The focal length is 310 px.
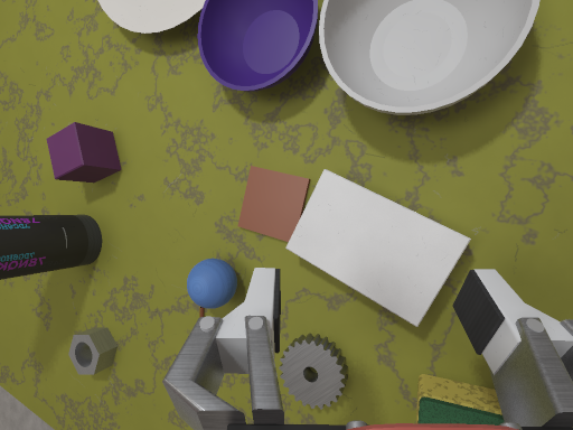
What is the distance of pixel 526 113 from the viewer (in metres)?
0.189

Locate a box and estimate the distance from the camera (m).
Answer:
(376, 245), 0.197 m

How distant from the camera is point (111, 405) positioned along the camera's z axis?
12.69 inches

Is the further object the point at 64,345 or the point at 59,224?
the point at 64,345

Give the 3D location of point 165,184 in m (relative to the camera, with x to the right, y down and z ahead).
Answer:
(-0.113, -0.029, 0.292)

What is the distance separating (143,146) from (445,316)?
0.954 feet

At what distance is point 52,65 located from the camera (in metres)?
0.348

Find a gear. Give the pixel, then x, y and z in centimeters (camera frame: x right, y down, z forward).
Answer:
(308, 379), at (1.6, 12.0, 23.0)

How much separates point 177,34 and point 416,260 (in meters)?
0.277

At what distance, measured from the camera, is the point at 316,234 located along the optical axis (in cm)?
21.2

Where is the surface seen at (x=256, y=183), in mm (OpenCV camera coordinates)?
(-24, -26, 252)

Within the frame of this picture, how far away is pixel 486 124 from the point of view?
19.6 centimetres

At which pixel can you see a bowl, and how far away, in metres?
(420, 48), 0.206 metres

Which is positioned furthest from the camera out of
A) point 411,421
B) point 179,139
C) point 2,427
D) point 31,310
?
point 2,427

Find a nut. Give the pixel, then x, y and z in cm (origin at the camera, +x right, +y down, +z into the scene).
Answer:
[99,346], at (-18.1, 12.7, 30.3)

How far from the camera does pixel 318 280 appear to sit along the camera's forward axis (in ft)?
0.782

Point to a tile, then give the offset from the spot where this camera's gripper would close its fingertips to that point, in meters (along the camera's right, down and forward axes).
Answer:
(273, 203), offset (-0.044, -0.038, 0.121)

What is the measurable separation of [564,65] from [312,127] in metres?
0.153

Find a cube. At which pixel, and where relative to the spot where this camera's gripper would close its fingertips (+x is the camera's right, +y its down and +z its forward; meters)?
[83, 153], offset (-0.213, -0.083, 0.151)

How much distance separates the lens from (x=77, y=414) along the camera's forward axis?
342 mm

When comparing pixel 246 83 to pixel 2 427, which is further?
pixel 2 427

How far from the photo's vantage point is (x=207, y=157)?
274 mm

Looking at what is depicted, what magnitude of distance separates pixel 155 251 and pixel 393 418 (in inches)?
9.43
